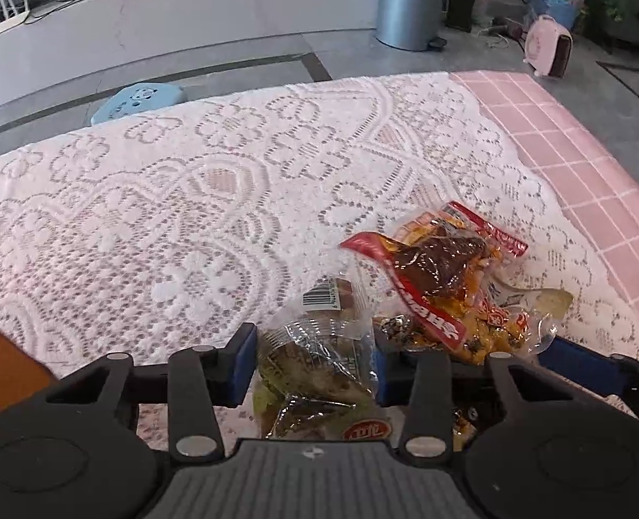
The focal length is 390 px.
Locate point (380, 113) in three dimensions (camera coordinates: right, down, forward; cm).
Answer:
(5.4, -12.6, 32.1)

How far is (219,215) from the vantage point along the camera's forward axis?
0.809 ft

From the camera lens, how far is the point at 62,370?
0.18 m

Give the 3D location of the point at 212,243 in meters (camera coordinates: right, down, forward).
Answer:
(-0.066, -0.010, 0.233)

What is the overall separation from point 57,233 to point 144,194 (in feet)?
0.24

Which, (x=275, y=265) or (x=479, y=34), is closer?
(x=275, y=265)

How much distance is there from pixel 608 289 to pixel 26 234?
1.393 ft

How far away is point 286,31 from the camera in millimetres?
1310

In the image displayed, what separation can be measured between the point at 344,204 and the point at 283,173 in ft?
0.17

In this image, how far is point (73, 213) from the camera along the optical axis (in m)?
0.25

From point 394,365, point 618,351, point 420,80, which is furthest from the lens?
point 420,80

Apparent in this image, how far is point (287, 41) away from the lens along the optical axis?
129.6 centimetres

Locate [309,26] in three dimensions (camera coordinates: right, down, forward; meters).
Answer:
(-0.037, -0.894, 1.314)

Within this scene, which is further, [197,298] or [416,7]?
[416,7]

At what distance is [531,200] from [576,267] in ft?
0.21

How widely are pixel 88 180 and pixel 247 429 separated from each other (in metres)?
0.23

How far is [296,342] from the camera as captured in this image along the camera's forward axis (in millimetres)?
143

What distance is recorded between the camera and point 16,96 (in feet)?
3.65

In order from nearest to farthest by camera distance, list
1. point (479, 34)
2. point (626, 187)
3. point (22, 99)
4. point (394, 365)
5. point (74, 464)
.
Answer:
point (74, 464) < point (394, 365) < point (626, 187) < point (22, 99) < point (479, 34)

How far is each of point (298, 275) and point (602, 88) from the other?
1.84 metres

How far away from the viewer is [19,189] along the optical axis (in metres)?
0.26

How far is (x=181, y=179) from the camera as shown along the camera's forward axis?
0.27 m
